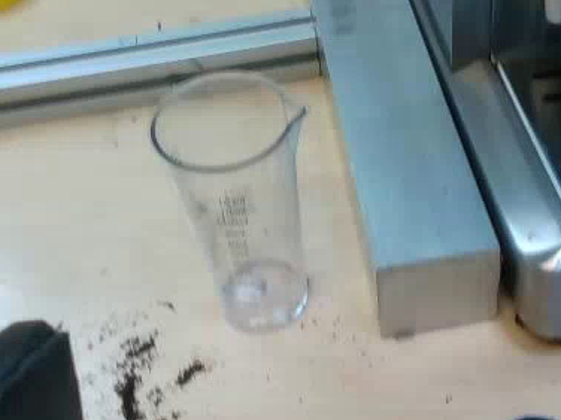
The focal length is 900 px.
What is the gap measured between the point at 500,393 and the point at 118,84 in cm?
28.0

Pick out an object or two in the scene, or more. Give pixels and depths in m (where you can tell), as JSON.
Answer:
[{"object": "metal rail", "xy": [378, 94], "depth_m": 0.428}, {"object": "empty measuring glass", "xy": [236, 198]}]

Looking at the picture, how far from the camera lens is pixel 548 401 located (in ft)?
1.21

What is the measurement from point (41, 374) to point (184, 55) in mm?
421

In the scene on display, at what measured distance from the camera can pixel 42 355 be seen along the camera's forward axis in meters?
0.11

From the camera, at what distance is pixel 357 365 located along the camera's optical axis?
393mm

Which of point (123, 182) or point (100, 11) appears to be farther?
point (100, 11)

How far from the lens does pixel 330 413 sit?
14.96 inches

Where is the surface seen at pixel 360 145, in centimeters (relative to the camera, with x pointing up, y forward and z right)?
(2.9, 40.7, 3.6)

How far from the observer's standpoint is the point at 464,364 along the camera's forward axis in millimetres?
386

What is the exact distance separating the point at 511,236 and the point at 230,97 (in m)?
0.13

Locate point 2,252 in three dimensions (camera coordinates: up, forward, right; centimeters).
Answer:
(-2.1, 46.7, -13.8)

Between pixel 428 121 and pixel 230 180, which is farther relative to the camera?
pixel 428 121

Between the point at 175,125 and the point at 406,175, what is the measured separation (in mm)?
103

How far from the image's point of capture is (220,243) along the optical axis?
0.36 m

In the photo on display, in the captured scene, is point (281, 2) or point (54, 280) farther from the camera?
point (281, 2)

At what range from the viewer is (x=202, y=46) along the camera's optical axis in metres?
0.52

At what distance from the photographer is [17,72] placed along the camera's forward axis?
0.53 metres
